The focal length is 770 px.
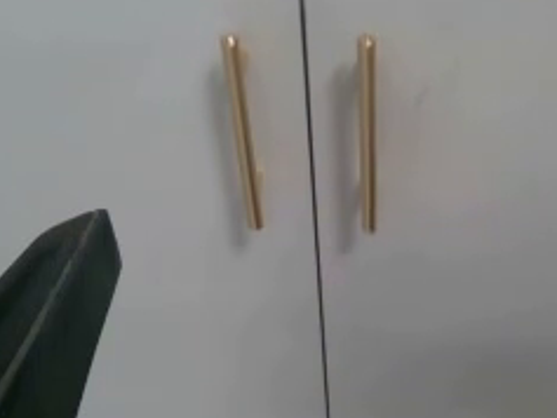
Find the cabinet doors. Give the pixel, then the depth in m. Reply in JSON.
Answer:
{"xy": [302, 207], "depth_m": 0.579}

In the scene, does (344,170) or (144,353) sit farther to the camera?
(144,353)

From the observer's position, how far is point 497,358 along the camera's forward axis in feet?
2.218

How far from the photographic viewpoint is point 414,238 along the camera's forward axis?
588 mm

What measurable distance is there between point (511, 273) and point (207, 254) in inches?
9.60

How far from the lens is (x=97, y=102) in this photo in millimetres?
534

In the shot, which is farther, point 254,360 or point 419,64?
point 254,360

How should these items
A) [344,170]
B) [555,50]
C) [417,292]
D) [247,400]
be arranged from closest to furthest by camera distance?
[555,50] < [344,170] < [417,292] < [247,400]

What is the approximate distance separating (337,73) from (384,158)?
0.075 metres

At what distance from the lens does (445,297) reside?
629mm

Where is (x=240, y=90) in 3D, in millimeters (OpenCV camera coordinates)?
(-21, -71, 476)

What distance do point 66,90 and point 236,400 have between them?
0.356 metres

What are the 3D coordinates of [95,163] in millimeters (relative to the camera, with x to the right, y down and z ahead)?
(-130, -31, 569)

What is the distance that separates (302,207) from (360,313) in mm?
126

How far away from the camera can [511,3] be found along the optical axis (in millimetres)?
458

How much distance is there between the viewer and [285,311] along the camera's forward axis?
65.5 centimetres

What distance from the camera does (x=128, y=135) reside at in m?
0.549

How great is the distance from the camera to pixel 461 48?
481 millimetres
